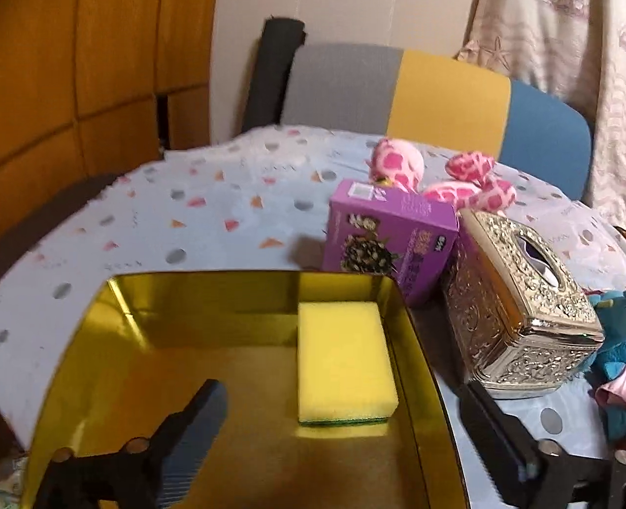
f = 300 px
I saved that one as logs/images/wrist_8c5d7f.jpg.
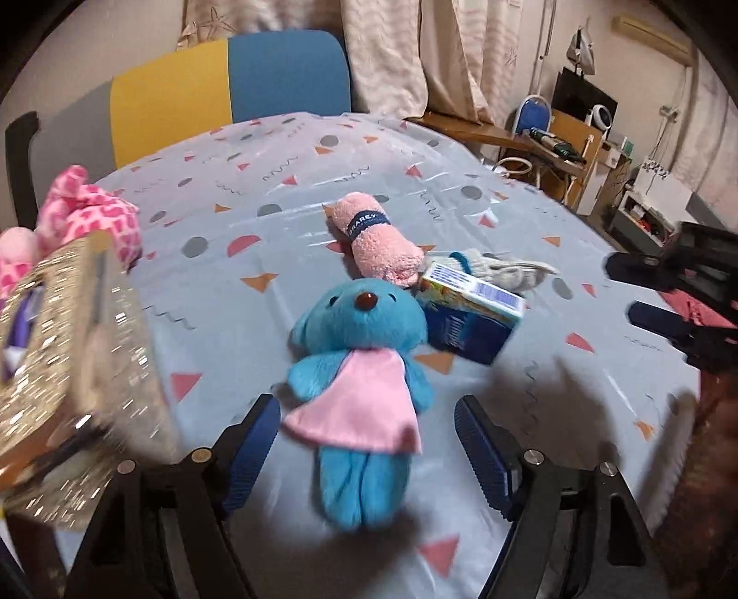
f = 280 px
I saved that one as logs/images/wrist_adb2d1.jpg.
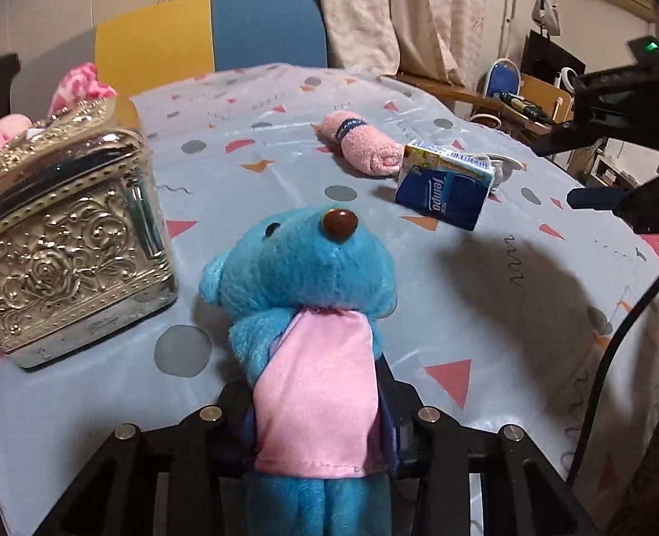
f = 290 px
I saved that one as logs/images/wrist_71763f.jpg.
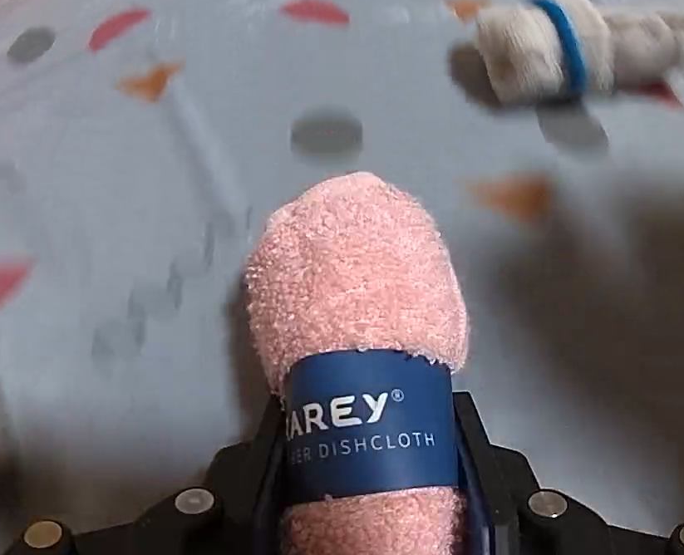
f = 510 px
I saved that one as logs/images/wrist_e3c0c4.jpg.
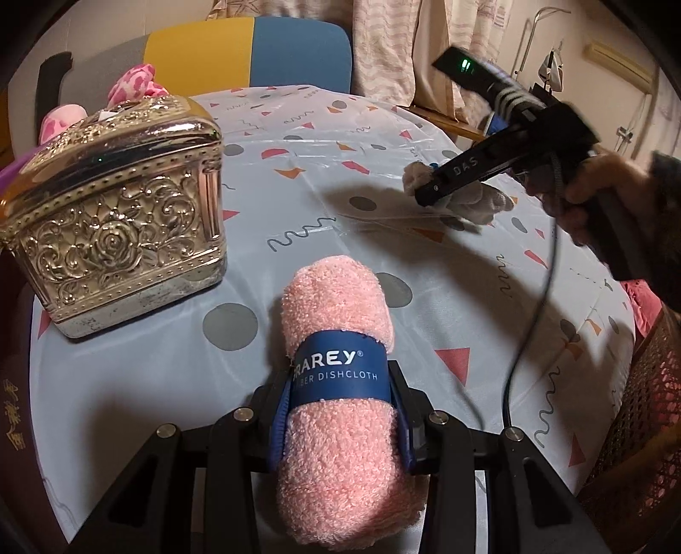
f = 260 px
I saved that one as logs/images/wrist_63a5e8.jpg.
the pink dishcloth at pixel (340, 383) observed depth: 3.3 in
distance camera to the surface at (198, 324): 5.0 in
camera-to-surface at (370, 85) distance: 29.6 in
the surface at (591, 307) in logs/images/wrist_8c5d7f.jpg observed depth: 6.8 in
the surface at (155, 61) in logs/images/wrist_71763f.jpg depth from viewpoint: 22.5 in
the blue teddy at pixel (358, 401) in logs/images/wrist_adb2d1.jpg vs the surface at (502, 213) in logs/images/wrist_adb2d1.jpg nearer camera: The blue teddy at pixel (358, 401) in logs/images/wrist_adb2d1.jpg
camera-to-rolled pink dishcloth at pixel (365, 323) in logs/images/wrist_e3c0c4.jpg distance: 3.8 in
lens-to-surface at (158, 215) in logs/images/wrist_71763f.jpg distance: 4.5 in
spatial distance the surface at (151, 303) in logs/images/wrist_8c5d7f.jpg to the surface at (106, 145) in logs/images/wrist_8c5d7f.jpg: 34.5 in
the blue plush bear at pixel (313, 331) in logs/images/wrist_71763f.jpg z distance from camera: 3.8 in
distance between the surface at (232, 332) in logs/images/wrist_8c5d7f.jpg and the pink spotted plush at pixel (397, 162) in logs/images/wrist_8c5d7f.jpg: 10.5 in
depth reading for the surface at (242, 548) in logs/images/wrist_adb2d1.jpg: 4.2 in
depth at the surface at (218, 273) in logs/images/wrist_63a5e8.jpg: 5.5 in
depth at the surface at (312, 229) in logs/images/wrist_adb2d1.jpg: 11.4 in
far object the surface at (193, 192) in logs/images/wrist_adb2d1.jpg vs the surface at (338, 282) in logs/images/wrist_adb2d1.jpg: The surface at (193, 192) in logs/images/wrist_adb2d1.jpg
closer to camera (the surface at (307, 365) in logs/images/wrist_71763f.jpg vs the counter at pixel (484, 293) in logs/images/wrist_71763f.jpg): The surface at (307, 365) in logs/images/wrist_71763f.jpg
